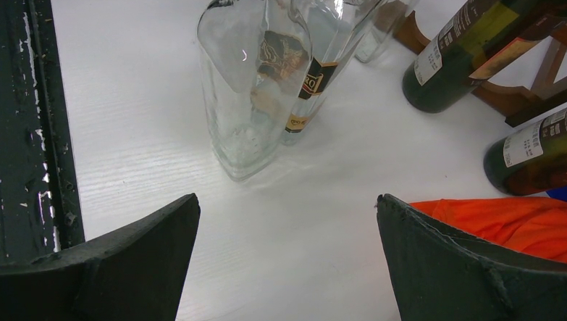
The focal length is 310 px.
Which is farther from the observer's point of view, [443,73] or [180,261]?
[443,73]

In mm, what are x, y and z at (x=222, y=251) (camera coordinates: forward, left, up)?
(306, 59, -89)

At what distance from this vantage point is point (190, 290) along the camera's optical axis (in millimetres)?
291

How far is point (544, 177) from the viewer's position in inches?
12.72

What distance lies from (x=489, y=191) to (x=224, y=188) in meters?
0.321

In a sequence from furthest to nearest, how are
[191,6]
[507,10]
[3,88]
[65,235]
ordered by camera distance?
[191,6] > [3,88] > [65,235] > [507,10]

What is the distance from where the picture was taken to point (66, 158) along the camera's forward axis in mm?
313

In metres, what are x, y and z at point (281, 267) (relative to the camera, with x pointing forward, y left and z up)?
(0.310, 0.002, -0.107)

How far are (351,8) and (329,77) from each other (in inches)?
1.98

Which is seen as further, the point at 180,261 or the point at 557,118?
the point at 557,118

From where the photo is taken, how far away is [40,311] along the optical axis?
57 mm

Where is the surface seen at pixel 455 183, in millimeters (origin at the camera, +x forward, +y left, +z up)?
(375, -209, -28)

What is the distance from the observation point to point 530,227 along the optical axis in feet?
1.058

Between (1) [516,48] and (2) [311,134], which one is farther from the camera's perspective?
(2) [311,134]

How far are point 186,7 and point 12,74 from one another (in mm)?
199

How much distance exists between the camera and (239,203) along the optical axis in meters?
0.325

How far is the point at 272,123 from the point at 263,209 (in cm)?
12.6

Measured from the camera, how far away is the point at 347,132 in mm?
372

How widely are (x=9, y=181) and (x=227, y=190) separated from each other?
0.199 meters

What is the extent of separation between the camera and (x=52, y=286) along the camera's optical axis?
0.059 m

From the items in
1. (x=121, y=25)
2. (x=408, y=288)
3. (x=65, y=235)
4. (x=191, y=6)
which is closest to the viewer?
(x=408, y=288)

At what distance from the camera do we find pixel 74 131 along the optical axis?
1.055 feet

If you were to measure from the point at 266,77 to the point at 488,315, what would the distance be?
0.145 meters
